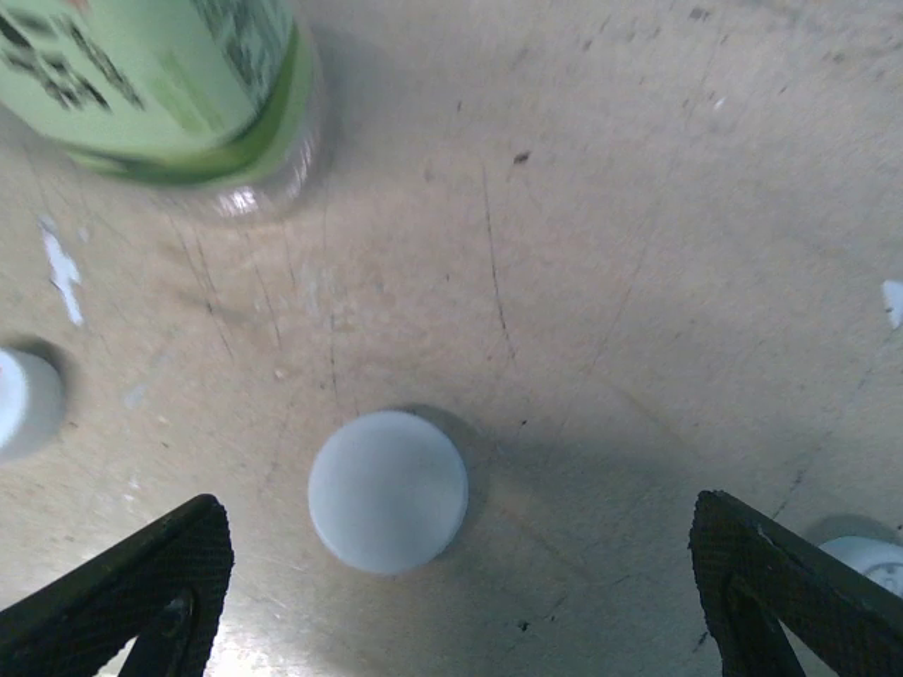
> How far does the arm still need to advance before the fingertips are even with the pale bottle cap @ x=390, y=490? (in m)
0.035 m more.
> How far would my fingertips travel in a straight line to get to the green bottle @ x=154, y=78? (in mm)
Estimated at 100 mm.
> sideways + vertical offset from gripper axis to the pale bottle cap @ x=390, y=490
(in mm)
Move the gripper 17 mm to the left and 26 mm down.
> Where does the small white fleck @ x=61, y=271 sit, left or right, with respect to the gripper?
It's left for the small white fleck @ x=61, y=271.
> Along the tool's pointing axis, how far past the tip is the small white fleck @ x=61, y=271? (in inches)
About 3.3 in along the axis.
